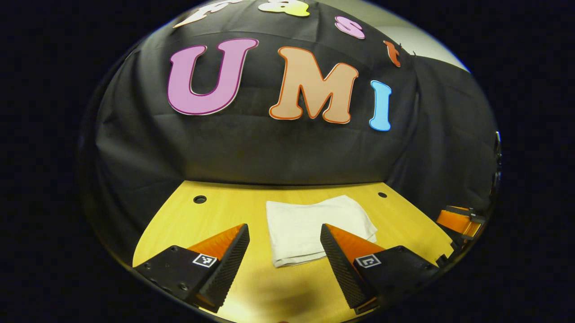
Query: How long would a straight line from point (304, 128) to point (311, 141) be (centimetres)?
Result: ~6.0 cm
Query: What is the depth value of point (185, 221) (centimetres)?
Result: I'd say 34.3 cm.
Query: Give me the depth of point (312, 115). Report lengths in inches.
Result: About 17.2 in from the camera.
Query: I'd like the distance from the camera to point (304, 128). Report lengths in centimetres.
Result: About 45.9 cm.
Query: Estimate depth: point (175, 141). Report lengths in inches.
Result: Somewhere near 15.7 in.
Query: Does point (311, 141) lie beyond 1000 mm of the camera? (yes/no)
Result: No.
